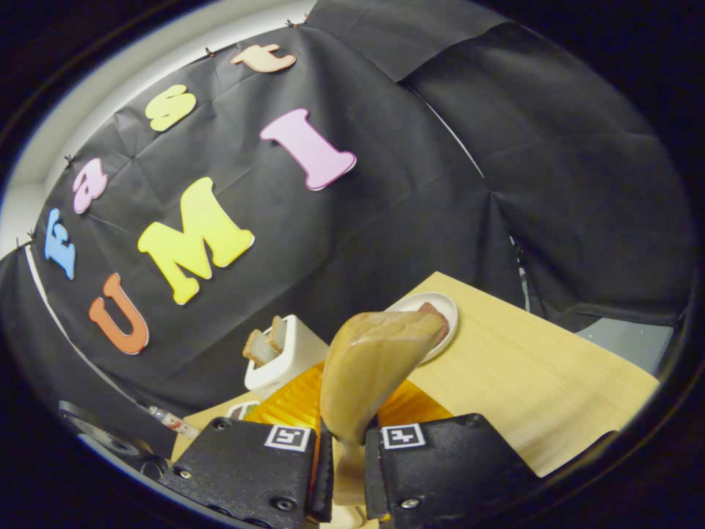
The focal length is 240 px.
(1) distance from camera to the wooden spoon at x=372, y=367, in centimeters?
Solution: about 6.9 cm
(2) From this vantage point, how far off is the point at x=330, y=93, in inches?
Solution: about 23.5 in
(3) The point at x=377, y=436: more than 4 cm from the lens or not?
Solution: yep
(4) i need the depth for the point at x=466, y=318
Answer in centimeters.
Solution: about 39.4 cm
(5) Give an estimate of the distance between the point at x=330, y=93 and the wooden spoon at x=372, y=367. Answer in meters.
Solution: about 0.870 m
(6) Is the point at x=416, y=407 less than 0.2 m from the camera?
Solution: yep
